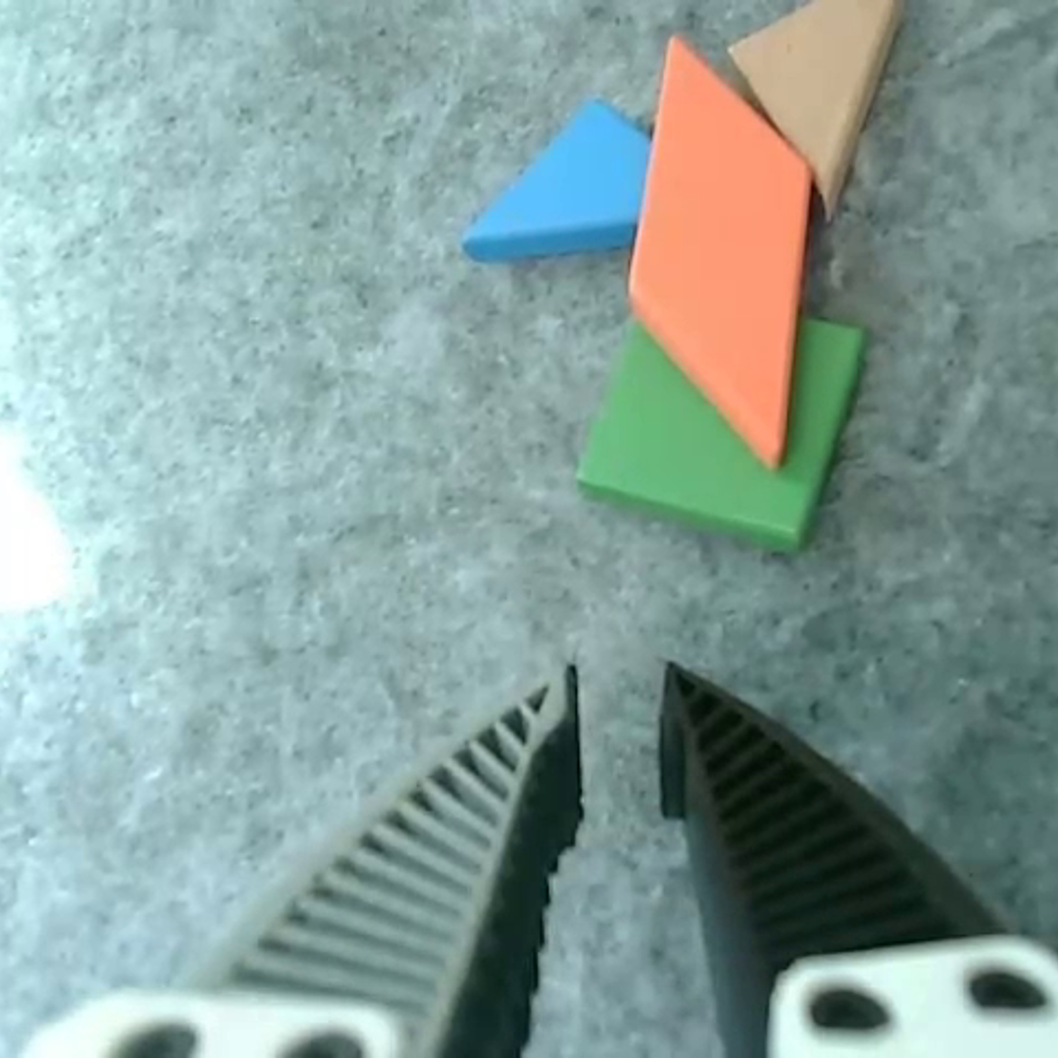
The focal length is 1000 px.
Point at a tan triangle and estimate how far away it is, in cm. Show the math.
Position in the image: (810, 67)
Edge pixels: (735, 63), (866, 108)
Size in the image = √((866 - 735)² + (108 - 63)²) = 139 px
Actual size ≈ 2.1 cm
Distance from the camera = focal length · actual size / size in the image = 1000 · 2.1 / 139 = 15.1 cm
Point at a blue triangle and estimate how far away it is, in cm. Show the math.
Position in the image: (576, 199)
Edge pixels: (529, 257), (644, 136)
Size in the image = √((644 - 529)² + (257 - 136)²) = 167 px
Actual size ≈ 2.5 cm
Distance from the camera = focal length · actual size / size in the image = 1000 · 2.5 / 167 = 15.0 cm
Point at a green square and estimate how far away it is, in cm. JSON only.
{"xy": [664, 452], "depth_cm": 13.9}
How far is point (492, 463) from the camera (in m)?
0.145
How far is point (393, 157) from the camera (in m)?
0.157
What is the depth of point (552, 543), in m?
0.142
